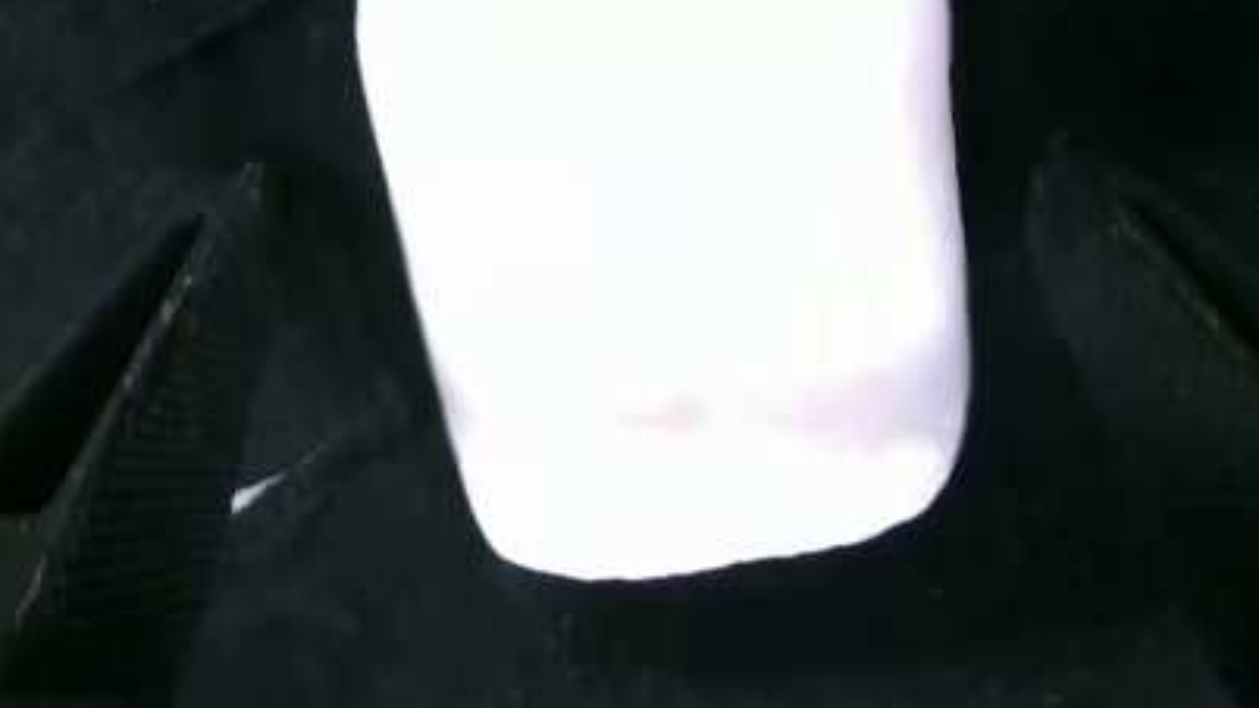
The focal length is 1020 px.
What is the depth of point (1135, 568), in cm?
13.8
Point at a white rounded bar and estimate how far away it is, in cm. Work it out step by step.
Location: (671, 7)
Edges: (406, 252), (954, 147)
Apparent size = √((954 − 406)² + (252 − 147)²) = 558 px
Physical size ≈ 5.9 cm
Distance = focal length × physical size ÷ apparent size = 1020 × 5.9 ÷ 558 = 10.8 cm
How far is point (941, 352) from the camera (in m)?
0.107
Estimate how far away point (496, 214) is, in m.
0.106
